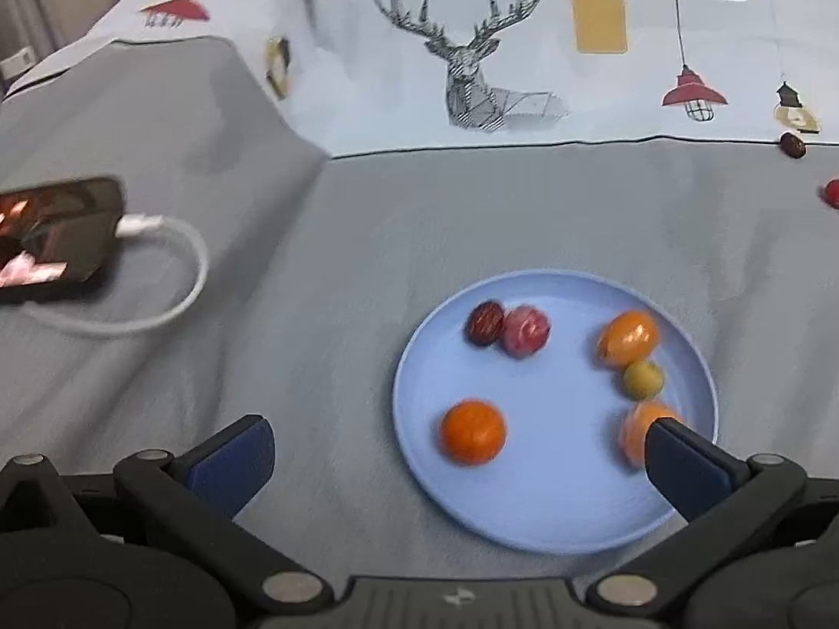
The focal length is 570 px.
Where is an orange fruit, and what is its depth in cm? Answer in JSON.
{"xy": [472, 427], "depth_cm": 31.9}
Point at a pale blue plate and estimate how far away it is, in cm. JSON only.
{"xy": [562, 489], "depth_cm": 32.0}
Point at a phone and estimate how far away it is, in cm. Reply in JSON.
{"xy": [29, 244], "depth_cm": 22.6}
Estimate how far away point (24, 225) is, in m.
0.232
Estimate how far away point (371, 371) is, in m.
0.373
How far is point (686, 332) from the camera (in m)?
0.399
